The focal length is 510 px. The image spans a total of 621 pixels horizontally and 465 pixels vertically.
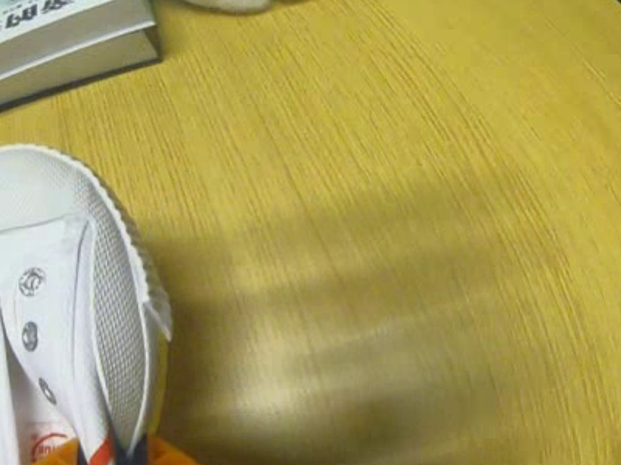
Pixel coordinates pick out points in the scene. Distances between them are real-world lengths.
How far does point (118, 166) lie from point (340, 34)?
0.185 meters

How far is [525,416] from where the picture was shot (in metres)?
0.237

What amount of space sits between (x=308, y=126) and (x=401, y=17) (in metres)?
0.130

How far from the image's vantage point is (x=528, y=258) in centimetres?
26.8

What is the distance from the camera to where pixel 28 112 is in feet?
1.076

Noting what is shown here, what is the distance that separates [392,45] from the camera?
0.327 meters

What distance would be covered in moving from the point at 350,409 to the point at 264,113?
0.202 m

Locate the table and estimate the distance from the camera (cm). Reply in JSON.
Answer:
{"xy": [472, 182], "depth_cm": 28.6}

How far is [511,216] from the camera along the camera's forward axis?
0.277m

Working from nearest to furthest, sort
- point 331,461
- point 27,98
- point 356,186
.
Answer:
point 331,461
point 356,186
point 27,98

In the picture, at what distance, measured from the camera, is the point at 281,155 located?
11.76 inches

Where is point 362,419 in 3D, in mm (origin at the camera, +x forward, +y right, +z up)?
(240, 32, -104)

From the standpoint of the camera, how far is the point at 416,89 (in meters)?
0.312

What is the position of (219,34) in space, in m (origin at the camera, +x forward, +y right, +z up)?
(0.342, -0.055, 0.164)

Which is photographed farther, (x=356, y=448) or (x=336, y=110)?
(x=336, y=110)

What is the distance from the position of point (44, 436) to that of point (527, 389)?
23.0 cm

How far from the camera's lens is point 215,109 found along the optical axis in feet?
1.034

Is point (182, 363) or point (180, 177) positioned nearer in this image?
point (182, 363)
